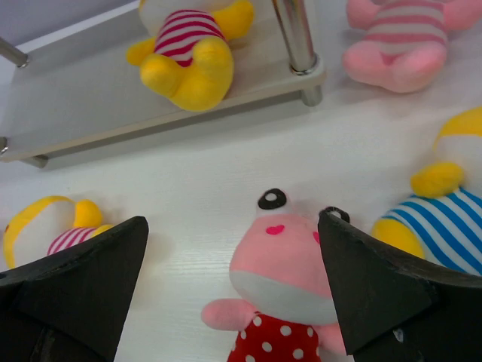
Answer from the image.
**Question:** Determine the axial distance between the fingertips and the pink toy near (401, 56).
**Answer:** 0.182 m

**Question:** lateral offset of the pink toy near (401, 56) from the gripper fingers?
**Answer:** 0.152 m to the right

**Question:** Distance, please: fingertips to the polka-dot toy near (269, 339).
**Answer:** 0.135 m

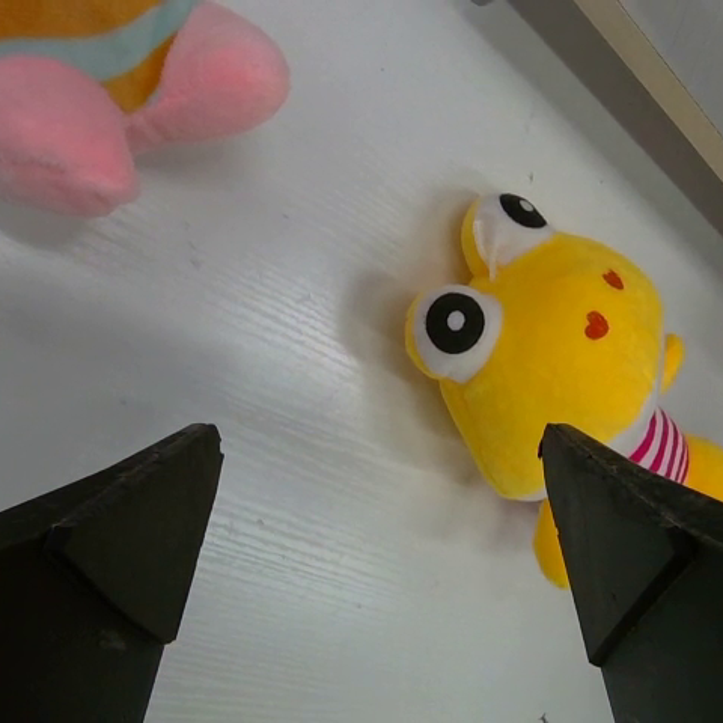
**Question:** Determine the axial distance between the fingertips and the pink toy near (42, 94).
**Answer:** 0.039 m

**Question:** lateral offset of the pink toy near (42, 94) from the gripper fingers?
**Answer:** 0.069 m to the left

